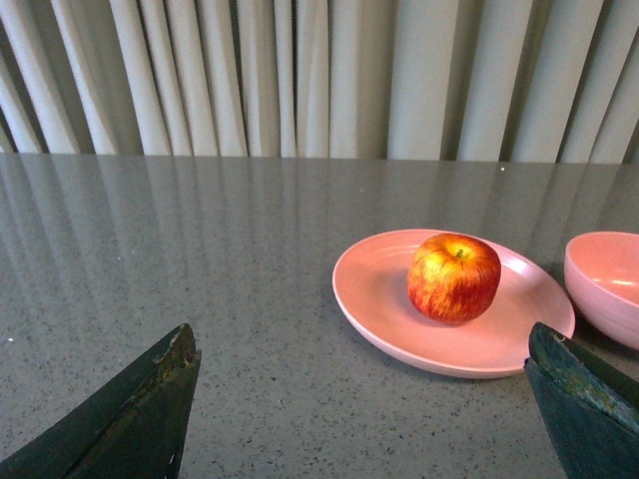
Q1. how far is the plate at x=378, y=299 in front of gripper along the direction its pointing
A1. The fingertips would draw even with the plate at x=378, y=299 after a forward move of 8.1 in.

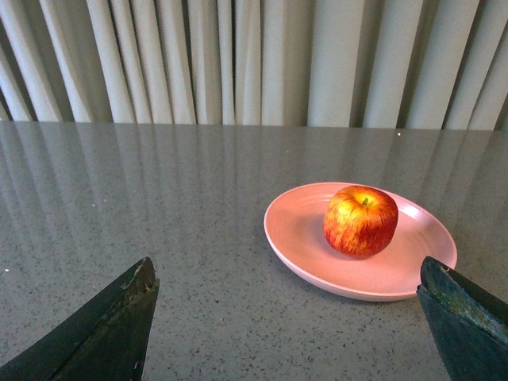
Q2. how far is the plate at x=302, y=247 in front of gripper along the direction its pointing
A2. The fingertips would draw even with the plate at x=302, y=247 after a forward move of 7.5 in.

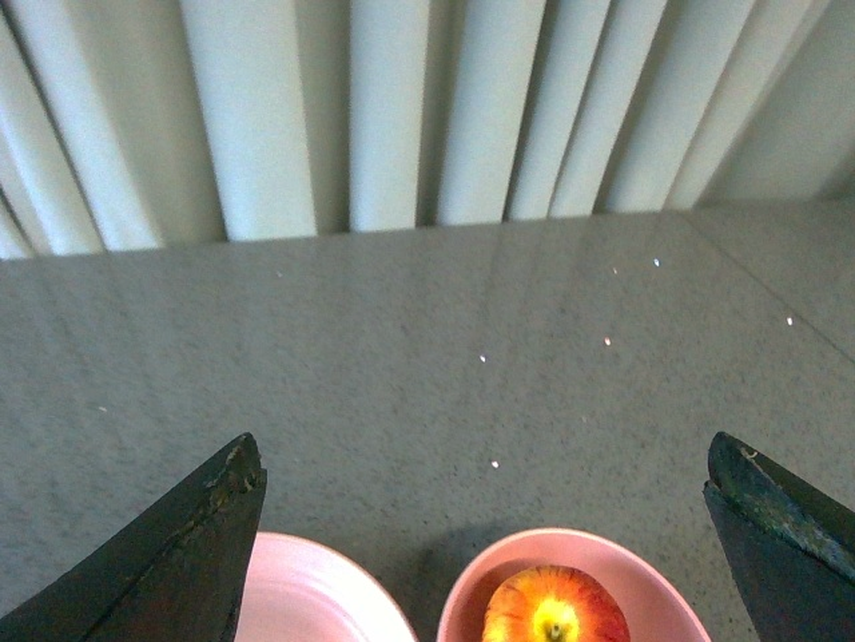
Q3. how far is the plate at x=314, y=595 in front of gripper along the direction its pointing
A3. The fingertips would draw even with the plate at x=314, y=595 after a forward move of 3.8 in.

